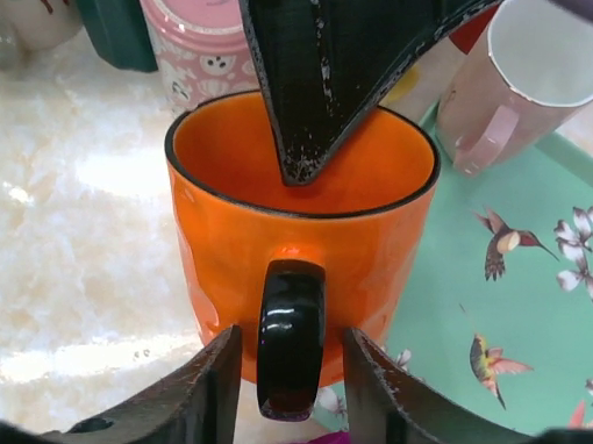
Q1. If the pink ghost-print mug at [200, 44] were picked up and set down at the teal tray at [577, 356], which way would it have moved across the image: left or right?
A1. right

Q2. Where the black handle at [293, 303] currently is, that's where the pink ghost-print mug at [200, 44] should go; what's the move in the camera's left/right, up/down and forward/back directions? Use cm.
A2. right 5.5 cm; down 13.7 cm; back 13.7 cm

Q3. depth check: moving the black handle at [293, 303] to the teal tray at [577, 356], does it go closer to the camera or farther from it?
A3. farther

Q4. In the frame, which way do you look from the pink ghost-print mug at [200, 44] to find the teal tray at [577, 356]: down or up?
A4. down

